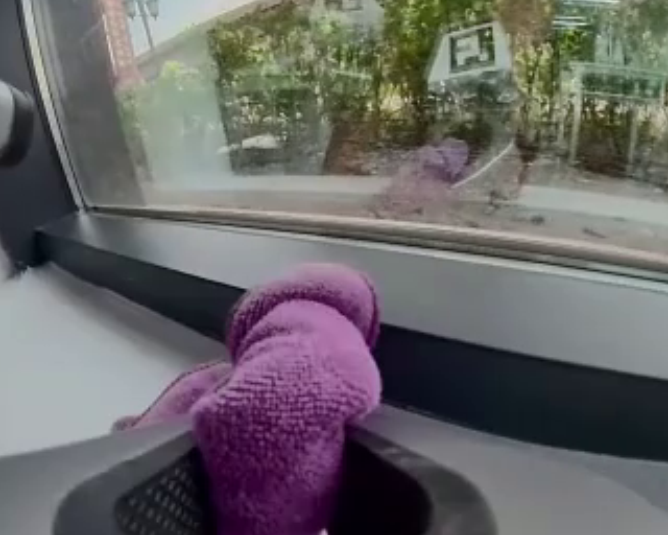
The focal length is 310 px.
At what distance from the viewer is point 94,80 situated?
0.268 meters

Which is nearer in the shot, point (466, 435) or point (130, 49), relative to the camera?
point (466, 435)

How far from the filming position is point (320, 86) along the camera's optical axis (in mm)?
180

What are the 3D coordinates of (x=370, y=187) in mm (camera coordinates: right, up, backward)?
(24, 50, -197)

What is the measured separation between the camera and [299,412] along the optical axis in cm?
7.7

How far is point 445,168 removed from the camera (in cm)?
17.3

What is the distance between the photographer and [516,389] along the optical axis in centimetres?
10.9

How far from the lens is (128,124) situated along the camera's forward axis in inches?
10.88

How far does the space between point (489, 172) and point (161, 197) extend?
0.304 metres

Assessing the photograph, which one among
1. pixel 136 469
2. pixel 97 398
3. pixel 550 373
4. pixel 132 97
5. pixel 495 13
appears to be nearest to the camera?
pixel 136 469

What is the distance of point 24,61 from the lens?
0.247 metres

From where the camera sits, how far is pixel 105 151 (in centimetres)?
31.5

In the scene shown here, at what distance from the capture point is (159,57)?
0.218m

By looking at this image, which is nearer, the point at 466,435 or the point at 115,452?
the point at 115,452

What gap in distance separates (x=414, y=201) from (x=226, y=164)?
15.4 centimetres

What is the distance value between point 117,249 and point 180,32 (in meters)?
0.190

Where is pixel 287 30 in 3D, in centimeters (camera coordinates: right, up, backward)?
(-2.6, 15.1, -16.9)

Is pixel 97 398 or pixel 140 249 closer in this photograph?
pixel 97 398

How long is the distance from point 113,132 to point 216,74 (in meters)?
0.188

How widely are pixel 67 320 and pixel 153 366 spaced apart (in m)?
0.135

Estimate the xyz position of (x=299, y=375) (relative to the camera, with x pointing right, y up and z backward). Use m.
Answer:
(-0.009, -0.029, -0.081)

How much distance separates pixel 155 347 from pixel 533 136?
0.263 meters

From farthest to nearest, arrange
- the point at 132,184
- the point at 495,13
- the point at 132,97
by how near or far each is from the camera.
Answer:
1. the point at 132,184
2. the point at 132,97
3. the point at 495,13
